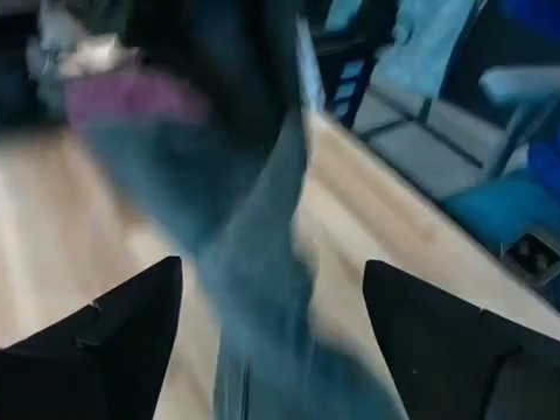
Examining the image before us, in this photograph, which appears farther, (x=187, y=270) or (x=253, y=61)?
(x=187, y=270)

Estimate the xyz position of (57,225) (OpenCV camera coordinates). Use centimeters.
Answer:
(-20.6, 1.5, 33.3)

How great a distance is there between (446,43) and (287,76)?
5.504 ft

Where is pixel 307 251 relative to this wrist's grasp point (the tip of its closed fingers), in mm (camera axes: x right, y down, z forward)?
(25, 20, 258)

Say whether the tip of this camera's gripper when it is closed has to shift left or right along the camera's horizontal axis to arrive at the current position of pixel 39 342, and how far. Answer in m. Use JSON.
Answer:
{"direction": "left", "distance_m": 0.039}

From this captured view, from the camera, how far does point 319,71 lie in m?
0.67

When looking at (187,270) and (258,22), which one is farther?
(187,270)

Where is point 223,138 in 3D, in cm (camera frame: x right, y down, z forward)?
(-2.1, -2.7, 14.1)

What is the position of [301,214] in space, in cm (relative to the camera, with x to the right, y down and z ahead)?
(2.2, 0.4, 40.1)

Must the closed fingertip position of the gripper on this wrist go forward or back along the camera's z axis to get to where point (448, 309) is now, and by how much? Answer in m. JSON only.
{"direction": "back", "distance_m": 0.033}

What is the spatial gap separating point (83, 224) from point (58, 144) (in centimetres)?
12.7

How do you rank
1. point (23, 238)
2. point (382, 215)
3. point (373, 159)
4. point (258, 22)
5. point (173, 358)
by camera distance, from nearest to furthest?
point (258, 22), point (173, 358), point (23, 238), point (382, 215), point (373, 159)

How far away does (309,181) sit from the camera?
439 mm

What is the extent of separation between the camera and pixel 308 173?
0.45 meters

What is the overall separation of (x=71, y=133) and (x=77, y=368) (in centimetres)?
44.4

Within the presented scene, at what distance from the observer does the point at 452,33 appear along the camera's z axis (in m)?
1.51

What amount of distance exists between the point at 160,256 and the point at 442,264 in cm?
27.5

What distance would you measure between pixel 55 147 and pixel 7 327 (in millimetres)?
214

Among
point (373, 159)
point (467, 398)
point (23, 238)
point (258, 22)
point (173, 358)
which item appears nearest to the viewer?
point (467, 398)

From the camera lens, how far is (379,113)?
211.9 centimetres

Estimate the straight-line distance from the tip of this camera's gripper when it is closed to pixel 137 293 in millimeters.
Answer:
45

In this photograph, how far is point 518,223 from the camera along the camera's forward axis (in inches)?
29.02

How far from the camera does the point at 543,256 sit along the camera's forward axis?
0.36 m

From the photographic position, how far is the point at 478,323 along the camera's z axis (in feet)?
0.23

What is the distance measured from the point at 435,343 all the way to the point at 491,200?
2.603 ft

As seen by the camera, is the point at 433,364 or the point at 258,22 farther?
the point at 258,22

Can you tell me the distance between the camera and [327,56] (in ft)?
2.16
